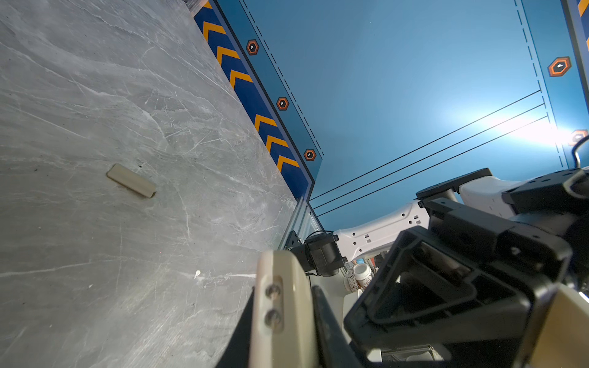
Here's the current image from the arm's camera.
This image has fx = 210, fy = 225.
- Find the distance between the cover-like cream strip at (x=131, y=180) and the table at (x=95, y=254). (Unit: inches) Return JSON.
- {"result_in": 3.9}
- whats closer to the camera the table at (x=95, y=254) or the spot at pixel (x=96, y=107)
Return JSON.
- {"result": "table at (x=95, y=254)"}
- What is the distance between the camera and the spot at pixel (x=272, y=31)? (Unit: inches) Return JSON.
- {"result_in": 26.1}
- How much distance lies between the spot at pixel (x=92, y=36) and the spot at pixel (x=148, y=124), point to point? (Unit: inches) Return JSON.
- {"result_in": 5.7}
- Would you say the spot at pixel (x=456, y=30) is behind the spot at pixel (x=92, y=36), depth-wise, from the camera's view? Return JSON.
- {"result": true}
